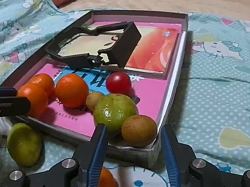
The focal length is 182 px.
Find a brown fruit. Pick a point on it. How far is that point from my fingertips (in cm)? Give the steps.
Where the fingertips would meet: at (137, 132), depth: about 12.9 cm
Brown fruit: at (139, 130), depth: about 12.8 cm
Forward = object depth - fingertip depth = 12.8 - 12.9 = -0.1 cm
Right of the fingertips: about 0.1 cm
Down from the fingertips: about -0.2 cm
Distance = sqrt(forward^2 + right^2 + down^2) = sqrt((-0.1)^2 + 0.1^2 + (-0.2)^2) = 0.2 cm
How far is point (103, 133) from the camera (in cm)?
10.5
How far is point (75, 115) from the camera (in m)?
0.198
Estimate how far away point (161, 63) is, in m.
0.247
